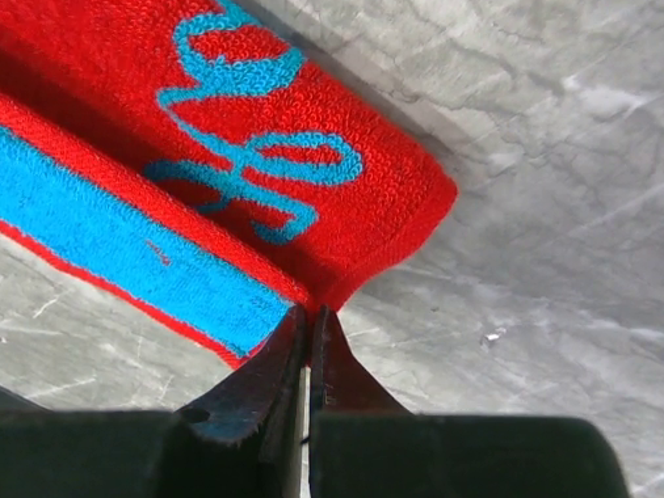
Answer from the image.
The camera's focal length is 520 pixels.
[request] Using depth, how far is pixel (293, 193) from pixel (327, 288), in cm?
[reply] around 3.3 cm
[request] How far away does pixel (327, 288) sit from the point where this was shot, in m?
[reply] around 0.157 m
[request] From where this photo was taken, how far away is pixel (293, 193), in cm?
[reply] around 14.1 cm
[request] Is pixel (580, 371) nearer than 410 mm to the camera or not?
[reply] yes
